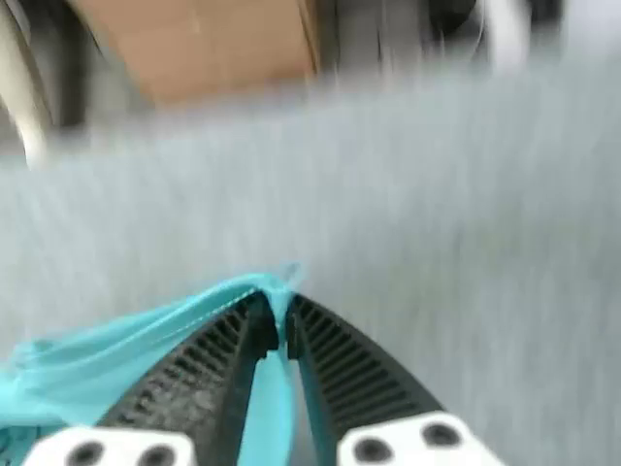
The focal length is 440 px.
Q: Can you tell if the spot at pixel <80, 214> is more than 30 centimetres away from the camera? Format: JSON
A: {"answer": true}
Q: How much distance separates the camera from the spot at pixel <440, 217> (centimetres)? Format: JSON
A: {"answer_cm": 33.4}
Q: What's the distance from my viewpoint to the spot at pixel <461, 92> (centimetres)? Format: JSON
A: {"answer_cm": 36.3}
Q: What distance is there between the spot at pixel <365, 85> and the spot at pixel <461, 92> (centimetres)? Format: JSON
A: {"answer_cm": 8.1}
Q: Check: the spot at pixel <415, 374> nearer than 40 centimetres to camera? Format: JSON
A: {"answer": true}
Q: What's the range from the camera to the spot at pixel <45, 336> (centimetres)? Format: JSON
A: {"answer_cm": 39.2}
